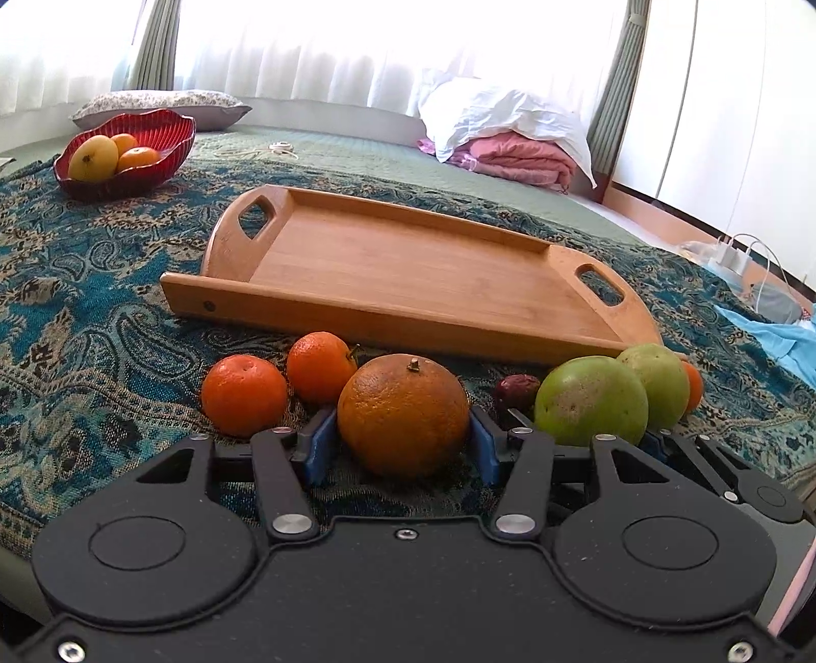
Q1. how wide the big orange is (m)? Roughly is fine.
A1. 0.05 m

Q2. What distance separates the big orange from the camera (m)? Roughly is fine.
A2. 0.12 m

Q3. What is the direct line distance between the wooden tray at [409, 265] and the big orange at [402, 413] (m)? Roughly is fine.
A3. 0.21 m

